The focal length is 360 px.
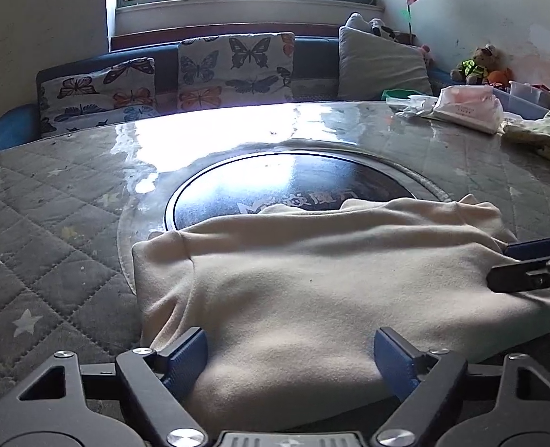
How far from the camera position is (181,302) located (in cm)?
17.3

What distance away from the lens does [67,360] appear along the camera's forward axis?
0.273ft

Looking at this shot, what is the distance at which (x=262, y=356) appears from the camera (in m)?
0.145

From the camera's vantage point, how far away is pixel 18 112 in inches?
52.77

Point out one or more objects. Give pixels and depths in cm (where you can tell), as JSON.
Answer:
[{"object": "pink-and-white packet", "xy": [469, 108], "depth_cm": 55.0}, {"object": "clear plastic box", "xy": [527, 98]}, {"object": "dark circular inset", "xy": [290, 183], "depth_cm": 35.9}, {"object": "round table", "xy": [23, 246], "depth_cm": 26.1}, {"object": "cream garment", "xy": [314, 290], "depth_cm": 19.2}]

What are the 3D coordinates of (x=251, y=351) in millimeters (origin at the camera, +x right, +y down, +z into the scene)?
(-11, 55, 148)

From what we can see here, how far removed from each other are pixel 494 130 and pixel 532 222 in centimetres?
31.1

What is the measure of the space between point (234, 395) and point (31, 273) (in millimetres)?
206

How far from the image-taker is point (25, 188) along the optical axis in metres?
0.362

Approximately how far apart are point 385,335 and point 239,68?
1.806 m

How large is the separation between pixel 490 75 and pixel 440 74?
1.190ft

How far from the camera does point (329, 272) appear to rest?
8.20 inches

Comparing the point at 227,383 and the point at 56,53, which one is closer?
the point at 227,383

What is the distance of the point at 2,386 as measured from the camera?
5.81 inches

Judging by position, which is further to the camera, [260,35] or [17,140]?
[260,35]

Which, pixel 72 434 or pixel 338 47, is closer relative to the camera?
pixel 72 434

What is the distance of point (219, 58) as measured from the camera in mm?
1678

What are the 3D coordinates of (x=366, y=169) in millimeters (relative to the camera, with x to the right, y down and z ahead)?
(102, -62, 395)
